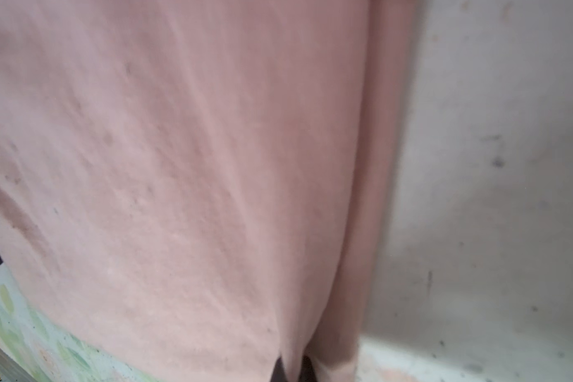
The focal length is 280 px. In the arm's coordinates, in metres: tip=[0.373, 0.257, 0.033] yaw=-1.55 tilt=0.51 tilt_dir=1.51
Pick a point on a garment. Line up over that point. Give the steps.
Garment: pixel (153, 104)
Where the gripper would land: (305, 345)
Gap right in the image ≈ -0.038 m
Gap up in the image ≈ 0.079 m
Image right, in the arm's axes = (cos(yaw), sin(yaw)) = (cos(-1.55), sin(-1.55)) = (0.021, -1.000)
Image up, in the arm's axes = (-sin(yaw), cos(yaw)) = (1.000, 0.021)
Move = gap right × image right + gap up × image up = -0.038 × (0.021, -1.000) + 0.079 × (1.000, 0.021) = (0.078, 0.040) m
New position = tip + move = (0.373, 0.257) + (0.078, 0.040) = (0.451, 0.297) m
Length of the move = √(0.078² + 0.040²) = 0.088 m
Lined up before moving (within 0.02 m)? 0.088 ≥ 0.02, so no
